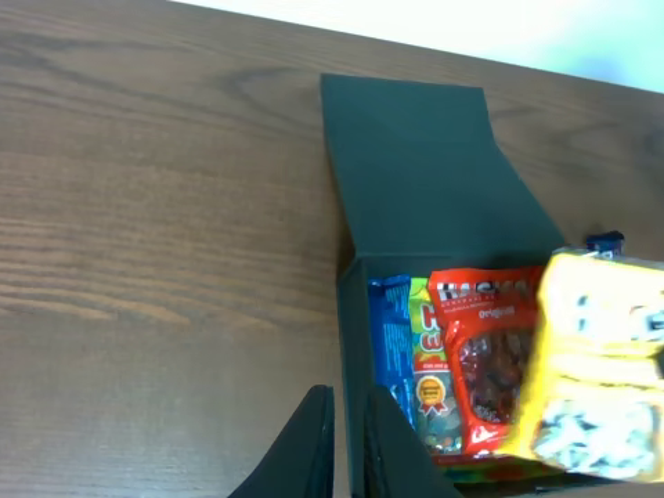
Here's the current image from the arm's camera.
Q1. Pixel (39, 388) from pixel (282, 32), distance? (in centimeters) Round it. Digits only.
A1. 42

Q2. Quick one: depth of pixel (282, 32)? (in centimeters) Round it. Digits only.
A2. 51

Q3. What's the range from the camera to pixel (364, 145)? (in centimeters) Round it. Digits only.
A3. 47

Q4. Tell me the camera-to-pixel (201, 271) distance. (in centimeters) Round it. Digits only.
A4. 40

